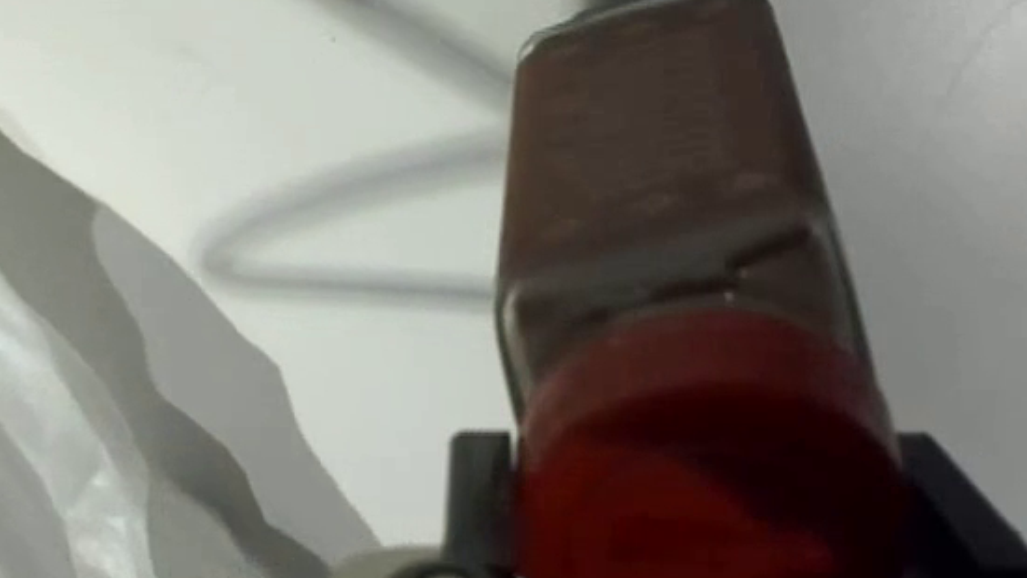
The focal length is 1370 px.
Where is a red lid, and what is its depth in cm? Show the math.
Position in the image: (709, 496)
Edges: (519, 489), (903, 489)
Size in pixels = 903 - 519 = 384 px
Real size ≈ 4.2 cm
Distance = focal length · real size / size in pixels = 1370 · 4.2 / 384 = 15.0 cm
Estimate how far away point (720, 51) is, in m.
0.205
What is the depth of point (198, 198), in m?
0.302
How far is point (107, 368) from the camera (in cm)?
33.0
